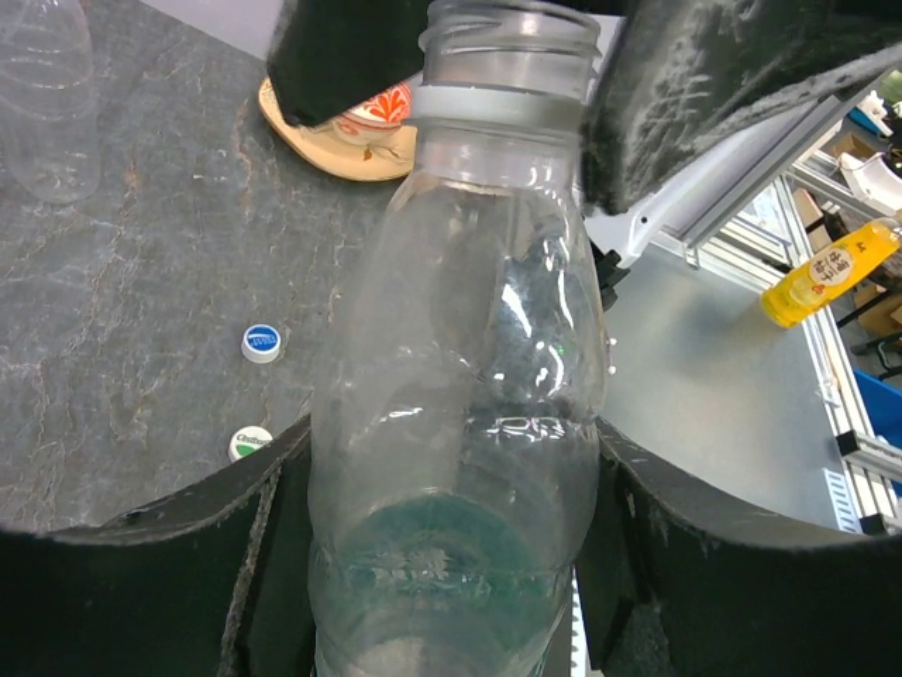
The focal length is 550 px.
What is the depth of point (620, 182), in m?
0.068
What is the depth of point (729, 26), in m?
0.070
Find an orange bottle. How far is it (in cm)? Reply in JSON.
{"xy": [843, 264], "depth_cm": 72.0}
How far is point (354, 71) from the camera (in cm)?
10.5
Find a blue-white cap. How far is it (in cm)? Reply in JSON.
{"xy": [261, 344], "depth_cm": 45.7}
